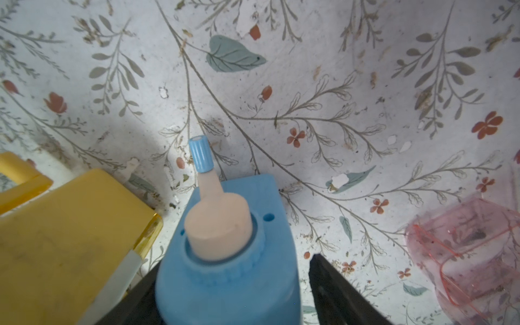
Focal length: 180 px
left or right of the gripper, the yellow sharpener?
Left.
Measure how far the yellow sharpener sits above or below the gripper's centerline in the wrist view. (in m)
0.016 m up.
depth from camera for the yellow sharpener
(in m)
About 0.089 m.
